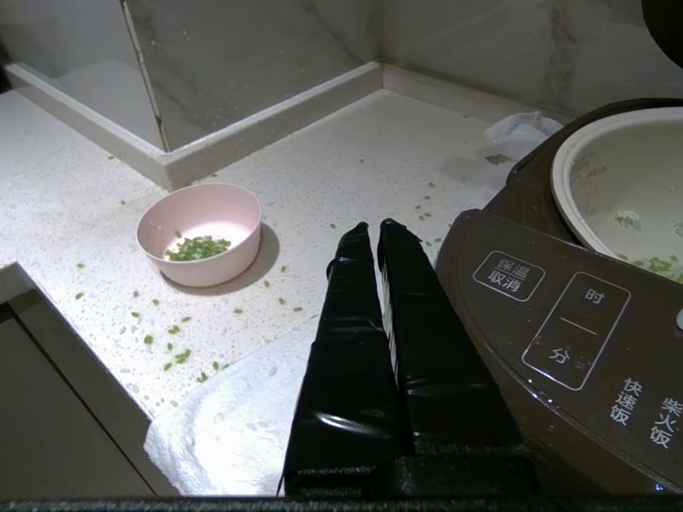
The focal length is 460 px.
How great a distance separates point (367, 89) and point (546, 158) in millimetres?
497

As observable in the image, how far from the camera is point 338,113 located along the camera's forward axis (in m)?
0.694

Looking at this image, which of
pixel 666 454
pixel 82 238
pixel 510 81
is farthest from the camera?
pixel 510 81

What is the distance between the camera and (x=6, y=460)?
0.573 metres

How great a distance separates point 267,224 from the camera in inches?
19.66

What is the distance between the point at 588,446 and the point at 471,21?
2.097 ft

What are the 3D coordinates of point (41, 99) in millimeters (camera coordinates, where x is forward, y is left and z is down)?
(698, 462, -240)

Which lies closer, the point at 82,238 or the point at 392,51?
the point at 82,238

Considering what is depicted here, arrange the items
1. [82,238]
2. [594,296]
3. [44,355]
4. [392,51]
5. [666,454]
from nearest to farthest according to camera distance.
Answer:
[666,454] < [594,296] < [82,238] < [44,355] < [392,51]

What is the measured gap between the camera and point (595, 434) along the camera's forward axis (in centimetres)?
12.5

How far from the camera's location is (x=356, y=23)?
67.9 cm

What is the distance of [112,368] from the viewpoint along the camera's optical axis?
0.366 metres

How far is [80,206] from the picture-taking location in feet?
1.731

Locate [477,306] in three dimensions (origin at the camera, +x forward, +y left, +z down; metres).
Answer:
(0.162, -0.048, 0.018)

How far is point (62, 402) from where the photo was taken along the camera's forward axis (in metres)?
0.598

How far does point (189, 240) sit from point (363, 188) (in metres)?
0.209

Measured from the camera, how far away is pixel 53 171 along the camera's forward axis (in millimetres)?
584

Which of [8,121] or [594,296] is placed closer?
[594,296]

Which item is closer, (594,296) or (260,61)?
(594,296)

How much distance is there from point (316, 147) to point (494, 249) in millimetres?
475

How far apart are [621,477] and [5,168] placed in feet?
2.344

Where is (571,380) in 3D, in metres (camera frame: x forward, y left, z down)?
(0.137, -0.069, 0.038)

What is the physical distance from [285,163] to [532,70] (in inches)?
13.91
